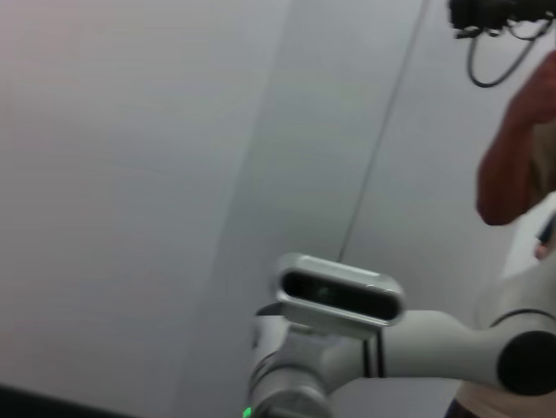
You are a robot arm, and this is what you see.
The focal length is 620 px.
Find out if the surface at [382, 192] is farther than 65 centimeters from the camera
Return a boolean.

true

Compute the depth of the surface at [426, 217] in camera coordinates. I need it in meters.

1.497 meters

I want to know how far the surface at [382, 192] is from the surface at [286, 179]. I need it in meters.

0.231 meters

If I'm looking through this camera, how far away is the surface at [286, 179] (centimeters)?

146.0 centimeters

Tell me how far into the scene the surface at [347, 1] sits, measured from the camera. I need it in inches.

55.9 inches

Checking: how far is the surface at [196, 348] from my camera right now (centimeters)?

148.7 centimeters

